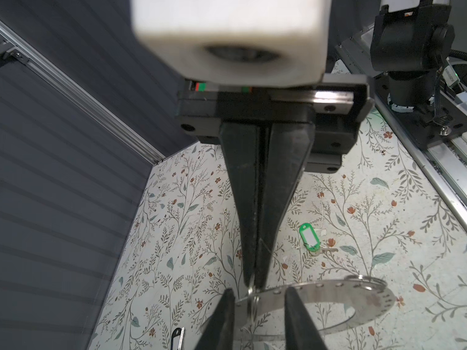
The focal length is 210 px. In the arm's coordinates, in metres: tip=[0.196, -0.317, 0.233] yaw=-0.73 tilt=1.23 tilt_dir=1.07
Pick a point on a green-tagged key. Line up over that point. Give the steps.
Green-tagged key: pixel (309, 239)
Where the gripper would land: (356, 339)
Offset right in the picture ≈ -0.034 m
Offset up in the picture ≈ 0.122 m
Picture right, in the arm's axes = (cos(yaw), sin(yaw)) = (cos(-0.73), sin(-0.73)) = (0.745, -0.667)
Picture up, in the arm's axes = (-sin(yaw), cos(yaw)) = (0.667, 0.745)
Move = offset right · picture right + offset up · picture up = -0.034 · (0.745, -0.667) + 0.122 · (0.667, 0.745) = (0.056, 0.114) m
New position = tip + move = (0.196, -0.317) + (0.056, 0.114) = (0.252, -0.203) m
Distance to move = √(0.056² + 0.114²) = 0.127 m
Lined up already (within 0.02 m)? 0.127 ≥ 0.02, so no
